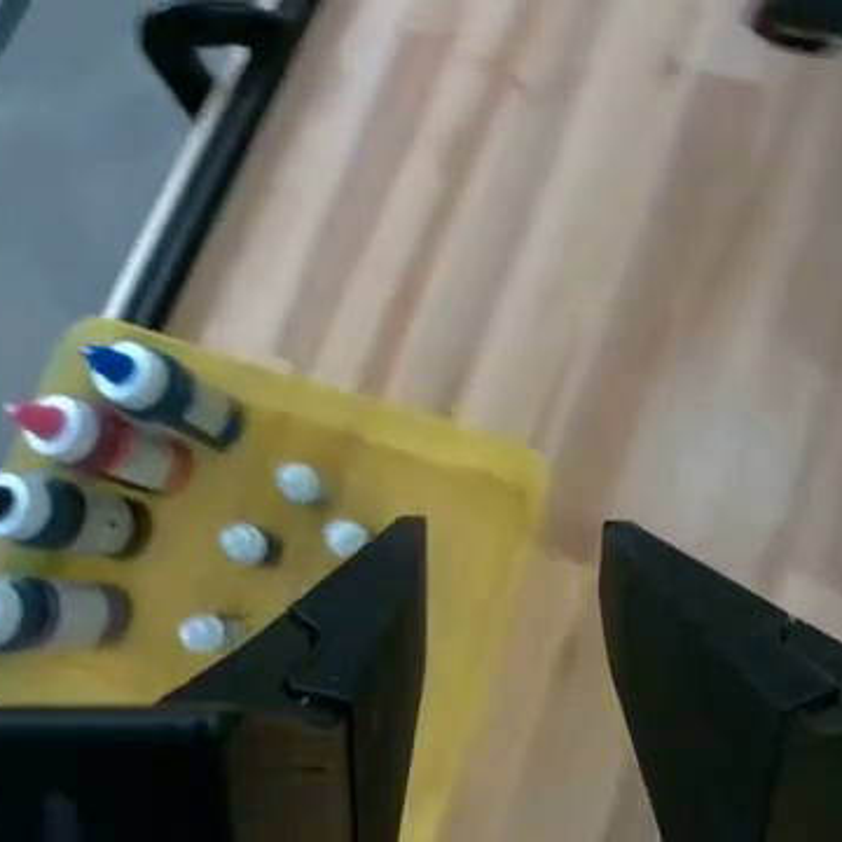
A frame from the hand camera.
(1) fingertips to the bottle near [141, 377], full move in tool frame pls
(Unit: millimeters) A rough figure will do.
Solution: left 149 mm, then down 37 mm, then forward 221 mm
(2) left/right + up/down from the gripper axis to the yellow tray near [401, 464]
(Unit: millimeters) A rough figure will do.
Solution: left 41 mm, then down 101 mm
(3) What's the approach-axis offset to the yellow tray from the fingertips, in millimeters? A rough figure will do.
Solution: 276 mm
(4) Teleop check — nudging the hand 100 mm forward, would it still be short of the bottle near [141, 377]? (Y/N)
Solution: Y
